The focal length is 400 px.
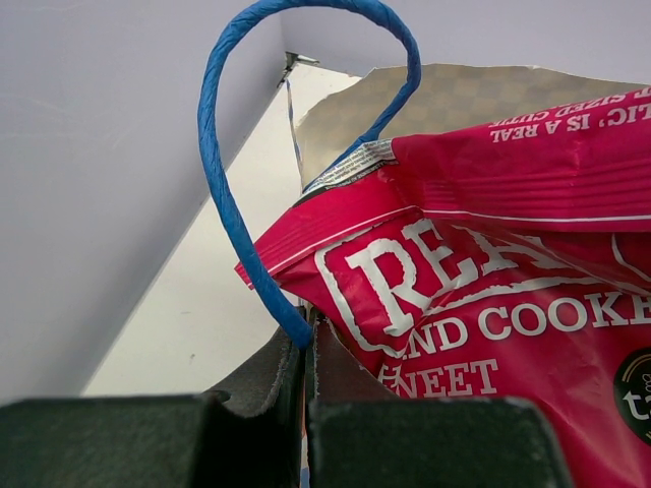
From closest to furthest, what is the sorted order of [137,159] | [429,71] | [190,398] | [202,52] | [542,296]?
[190,398] → [542,296] → [429,71] → [137,159] → [202,52]

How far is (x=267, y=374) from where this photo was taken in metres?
0.09

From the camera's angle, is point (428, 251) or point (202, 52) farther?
point (202, 52)

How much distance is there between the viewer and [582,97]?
0.625 ft

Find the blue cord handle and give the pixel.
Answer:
(213, 156)

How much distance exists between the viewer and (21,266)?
0.32 meters

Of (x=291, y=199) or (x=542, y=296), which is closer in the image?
(x=542, y=296)

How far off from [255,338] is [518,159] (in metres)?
0.34

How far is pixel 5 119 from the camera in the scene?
274 millimetres

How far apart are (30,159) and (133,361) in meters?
0.21

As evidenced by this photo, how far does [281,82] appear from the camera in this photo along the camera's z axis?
0.63 m

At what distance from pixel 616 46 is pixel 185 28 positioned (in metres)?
0.51

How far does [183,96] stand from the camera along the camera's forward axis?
0.45m

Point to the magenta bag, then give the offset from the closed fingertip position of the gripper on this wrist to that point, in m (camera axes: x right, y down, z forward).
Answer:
[488,306], offset (0.060, -0.005, -0.018)

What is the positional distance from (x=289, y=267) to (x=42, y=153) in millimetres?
289

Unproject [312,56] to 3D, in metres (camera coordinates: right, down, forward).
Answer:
(-0.032, -0.311, 0.643)

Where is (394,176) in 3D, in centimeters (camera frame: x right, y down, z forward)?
(2.2, -2.5, 14.2)

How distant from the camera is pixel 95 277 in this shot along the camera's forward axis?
398 millimetres

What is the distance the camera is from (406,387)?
0.13 metres
